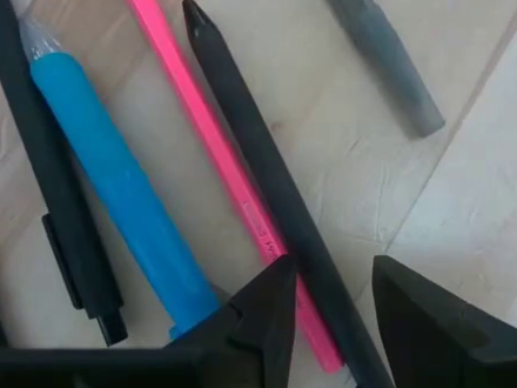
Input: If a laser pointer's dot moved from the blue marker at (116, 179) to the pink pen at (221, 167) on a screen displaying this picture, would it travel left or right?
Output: right
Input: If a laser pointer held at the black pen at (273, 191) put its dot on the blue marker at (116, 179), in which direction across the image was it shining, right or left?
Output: left
